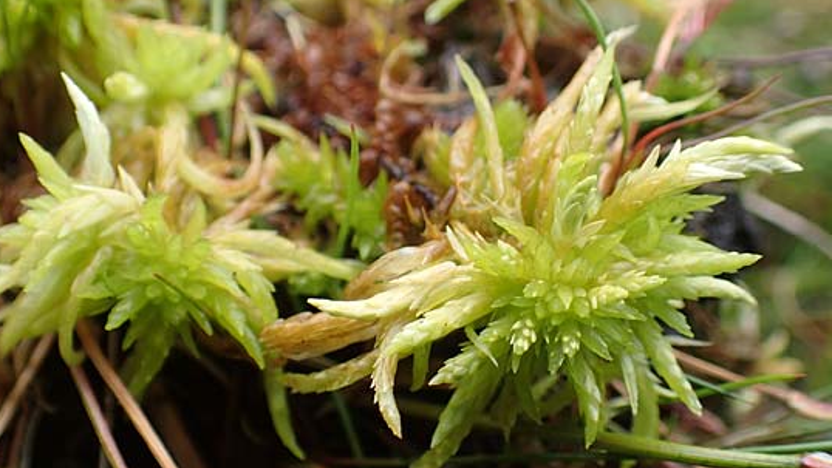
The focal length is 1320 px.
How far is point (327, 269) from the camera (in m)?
0.058
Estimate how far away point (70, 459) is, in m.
0.065
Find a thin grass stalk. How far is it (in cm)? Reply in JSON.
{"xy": [596, 30], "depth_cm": 5.8}
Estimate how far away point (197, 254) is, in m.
0.056
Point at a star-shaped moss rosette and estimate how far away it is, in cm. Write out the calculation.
Pixel: (542, 274)
Endpoints: (296, 390), (774, 144)
Span in the image = sqrt((774 - 296)**2 + (390 - 144)**2) = 538 px
Physical span ~ 2.2 cm
Distance = focal length * physical span / span in the image = 1320 * 2.2 / 538 = 5.4 cm
